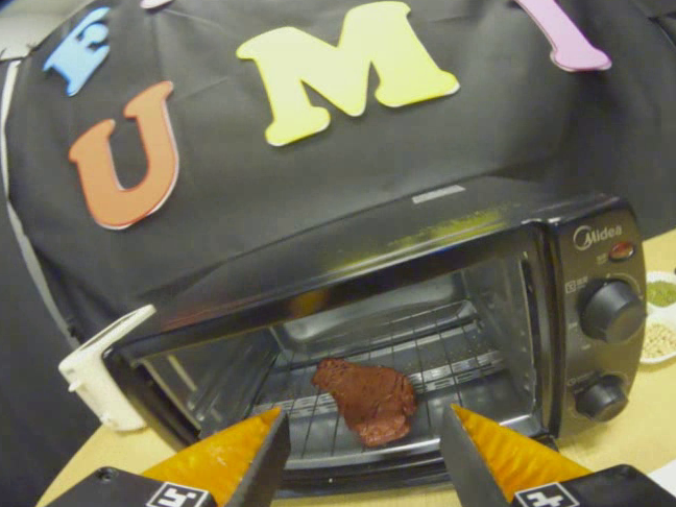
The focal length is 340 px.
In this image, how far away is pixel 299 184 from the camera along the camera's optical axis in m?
0.553

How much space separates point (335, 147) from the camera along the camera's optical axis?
21.08 inches

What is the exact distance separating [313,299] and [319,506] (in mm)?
210

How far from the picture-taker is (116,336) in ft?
1.340

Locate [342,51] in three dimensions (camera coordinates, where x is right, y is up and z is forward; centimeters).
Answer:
(-0.3, 42.2, 50.1)

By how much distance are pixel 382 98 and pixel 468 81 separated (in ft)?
0.517

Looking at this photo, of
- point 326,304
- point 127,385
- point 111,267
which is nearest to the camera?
point 326,304

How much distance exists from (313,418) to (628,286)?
26.1 centimetres

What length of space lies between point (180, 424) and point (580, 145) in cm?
72.2

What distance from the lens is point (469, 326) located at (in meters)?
0.321

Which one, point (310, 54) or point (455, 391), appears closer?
point (455, 391)

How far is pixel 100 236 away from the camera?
603 mm

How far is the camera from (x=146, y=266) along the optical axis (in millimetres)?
605

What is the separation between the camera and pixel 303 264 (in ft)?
0.675

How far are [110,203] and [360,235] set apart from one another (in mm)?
630

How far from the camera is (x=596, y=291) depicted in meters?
0.122

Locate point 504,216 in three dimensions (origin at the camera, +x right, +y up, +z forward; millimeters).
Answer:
(81, 23, 151)

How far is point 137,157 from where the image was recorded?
572mm

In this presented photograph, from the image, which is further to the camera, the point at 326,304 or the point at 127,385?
the point at 127,385

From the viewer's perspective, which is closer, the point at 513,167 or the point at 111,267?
the point at 513,167

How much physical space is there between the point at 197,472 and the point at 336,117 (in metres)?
0.566

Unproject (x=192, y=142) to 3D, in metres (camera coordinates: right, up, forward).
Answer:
(-0.277, 0.244, 0.558)

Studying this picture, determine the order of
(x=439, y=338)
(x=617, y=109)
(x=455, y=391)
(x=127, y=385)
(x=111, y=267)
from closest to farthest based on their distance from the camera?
(x=127, y=385)
(x=455, y=391)
(x=439, y=338)
(x=617, y=109)
(x=111, y=267)
